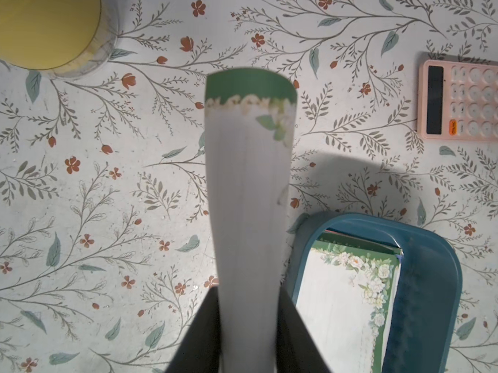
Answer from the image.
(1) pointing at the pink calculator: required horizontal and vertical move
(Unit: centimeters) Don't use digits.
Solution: twenty-six centimetres to the right, then one centimetre up
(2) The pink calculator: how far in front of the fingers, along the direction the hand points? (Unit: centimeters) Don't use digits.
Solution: twenty-two centimetres
